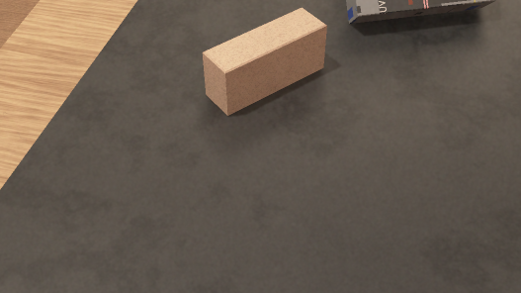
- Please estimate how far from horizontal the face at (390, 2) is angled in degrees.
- Roughly 43°.
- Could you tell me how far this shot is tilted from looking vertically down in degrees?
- Roughly 44°.
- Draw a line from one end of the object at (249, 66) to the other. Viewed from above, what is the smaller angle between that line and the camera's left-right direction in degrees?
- Roughly 36°.
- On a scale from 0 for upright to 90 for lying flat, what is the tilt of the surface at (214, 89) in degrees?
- Roughly 0°.
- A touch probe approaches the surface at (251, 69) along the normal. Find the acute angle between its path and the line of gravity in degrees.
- Roughly 90°.
